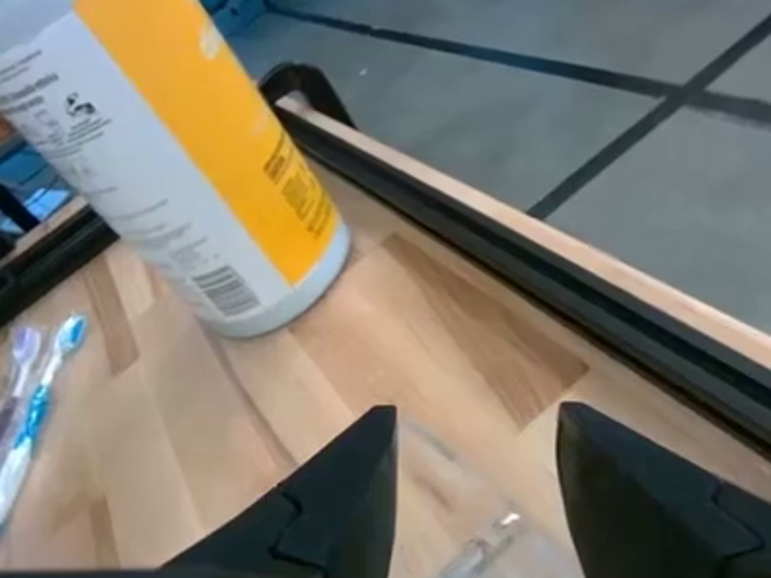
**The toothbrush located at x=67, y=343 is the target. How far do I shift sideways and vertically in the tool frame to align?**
It's 10.9 inches to the left and 4.6 inches down in the gripper's frame.

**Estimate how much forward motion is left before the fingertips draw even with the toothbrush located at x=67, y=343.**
Around 13.2 inches forward.

